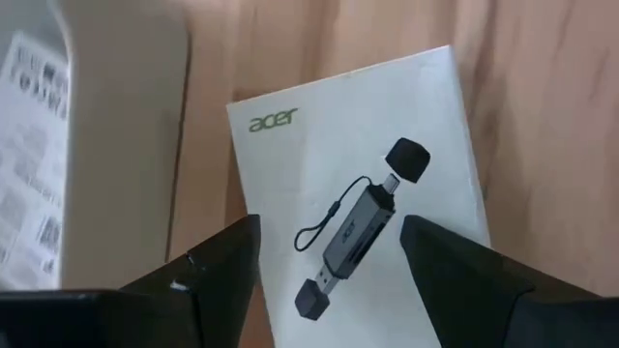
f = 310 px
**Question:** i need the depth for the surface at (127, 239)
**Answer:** 12.1 cm

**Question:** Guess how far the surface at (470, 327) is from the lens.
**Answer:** 7.2 cm

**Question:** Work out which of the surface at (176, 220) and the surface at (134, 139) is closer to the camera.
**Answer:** the surface at (134, 139)

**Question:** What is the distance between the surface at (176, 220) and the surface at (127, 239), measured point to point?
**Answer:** 3.0 cm

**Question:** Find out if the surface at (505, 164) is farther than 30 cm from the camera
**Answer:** no

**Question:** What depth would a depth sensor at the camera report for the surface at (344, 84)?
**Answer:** 10.7 cm

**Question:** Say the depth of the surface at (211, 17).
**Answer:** 13.8 cm

